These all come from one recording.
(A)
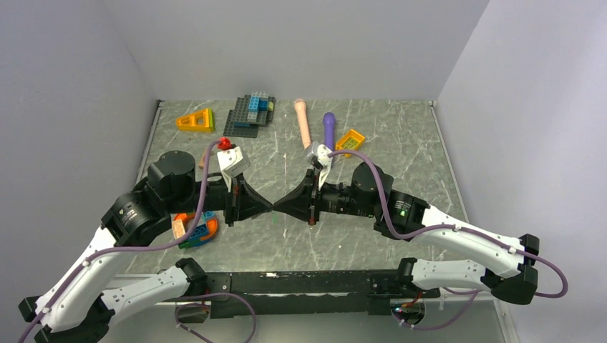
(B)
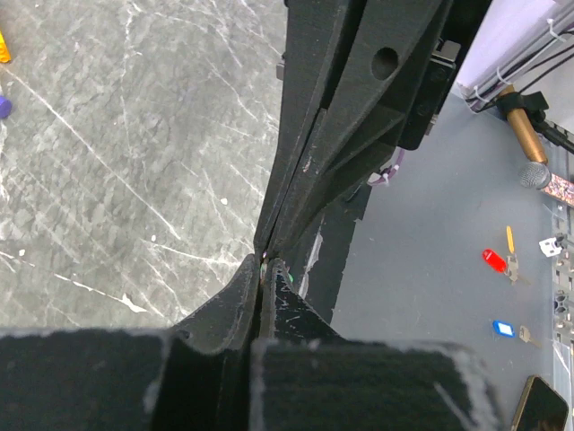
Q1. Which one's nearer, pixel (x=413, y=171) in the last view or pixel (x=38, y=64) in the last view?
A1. pixel (x=38, y=64) in the last view

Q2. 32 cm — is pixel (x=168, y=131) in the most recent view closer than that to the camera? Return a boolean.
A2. False

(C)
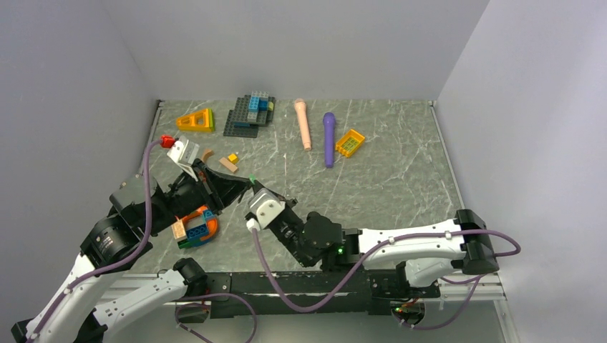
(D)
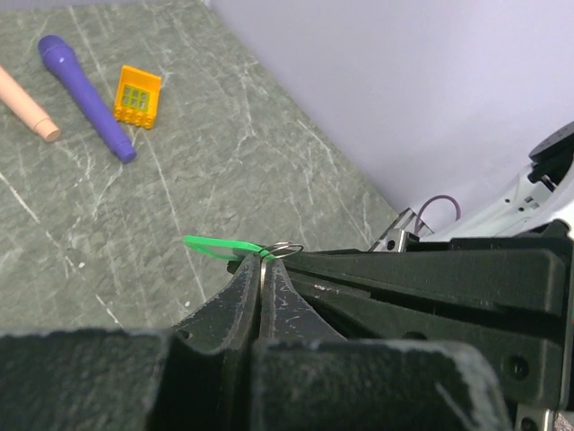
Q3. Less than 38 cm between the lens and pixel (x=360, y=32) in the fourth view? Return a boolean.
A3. False

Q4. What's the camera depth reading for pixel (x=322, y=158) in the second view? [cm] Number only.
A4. 13.2

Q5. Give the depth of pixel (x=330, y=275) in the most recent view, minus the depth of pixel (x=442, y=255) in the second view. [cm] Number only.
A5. -46.0

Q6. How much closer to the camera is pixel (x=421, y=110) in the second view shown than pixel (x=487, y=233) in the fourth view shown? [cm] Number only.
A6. 32.9

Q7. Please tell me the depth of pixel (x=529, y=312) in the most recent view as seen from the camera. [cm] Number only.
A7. 12.9

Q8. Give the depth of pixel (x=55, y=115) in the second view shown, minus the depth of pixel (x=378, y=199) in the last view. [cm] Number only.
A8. -36.1

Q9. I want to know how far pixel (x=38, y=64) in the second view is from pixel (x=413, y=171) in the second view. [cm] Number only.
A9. 58.6

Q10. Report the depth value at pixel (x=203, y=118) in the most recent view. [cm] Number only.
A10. 72.0

